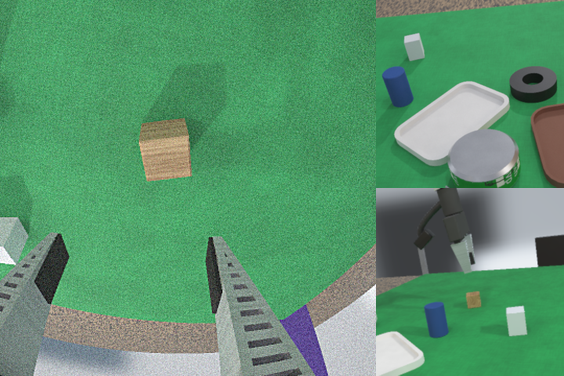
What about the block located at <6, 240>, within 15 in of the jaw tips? Yes.
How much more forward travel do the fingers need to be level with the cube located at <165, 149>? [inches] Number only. 2.4
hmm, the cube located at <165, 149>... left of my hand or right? right
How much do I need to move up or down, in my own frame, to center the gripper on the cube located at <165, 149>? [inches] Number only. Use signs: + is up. +0.9
